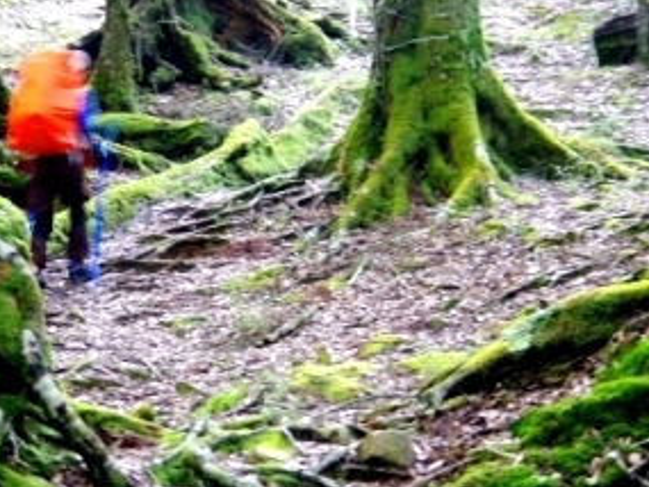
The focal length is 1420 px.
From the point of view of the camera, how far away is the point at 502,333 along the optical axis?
900cm

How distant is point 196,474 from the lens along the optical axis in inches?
284

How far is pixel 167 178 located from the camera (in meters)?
16.4

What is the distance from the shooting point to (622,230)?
11.4 meters

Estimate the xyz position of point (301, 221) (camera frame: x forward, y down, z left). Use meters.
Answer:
(14.15, -0.21, 0.23)

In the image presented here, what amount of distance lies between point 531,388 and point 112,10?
45.1ft

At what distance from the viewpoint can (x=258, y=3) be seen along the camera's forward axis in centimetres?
2419

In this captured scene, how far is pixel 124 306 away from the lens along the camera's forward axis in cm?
1257

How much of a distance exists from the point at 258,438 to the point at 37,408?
4.82ft

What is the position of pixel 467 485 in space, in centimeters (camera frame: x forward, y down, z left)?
(716, 122, -72)

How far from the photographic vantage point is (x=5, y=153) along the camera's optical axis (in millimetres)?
14786

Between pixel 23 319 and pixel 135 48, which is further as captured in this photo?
pixel 135 48

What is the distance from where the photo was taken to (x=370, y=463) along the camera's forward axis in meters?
7.68

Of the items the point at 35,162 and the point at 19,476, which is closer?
the point at 19,476

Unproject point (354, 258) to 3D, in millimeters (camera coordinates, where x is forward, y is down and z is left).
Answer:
(12572, 132, -258)

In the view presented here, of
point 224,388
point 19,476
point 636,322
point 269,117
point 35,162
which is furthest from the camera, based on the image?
point 269,117

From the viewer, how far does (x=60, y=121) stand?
1253 cm

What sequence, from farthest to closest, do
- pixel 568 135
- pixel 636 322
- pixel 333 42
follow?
1. pixel 333 42
2. pixel 568 135
3. pixel 636 322

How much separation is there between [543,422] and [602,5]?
1815 cm

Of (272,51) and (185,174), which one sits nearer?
(185,174)

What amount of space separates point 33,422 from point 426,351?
3.58 meters

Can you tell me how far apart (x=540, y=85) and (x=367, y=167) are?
643cm

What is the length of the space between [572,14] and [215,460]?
18.1 m
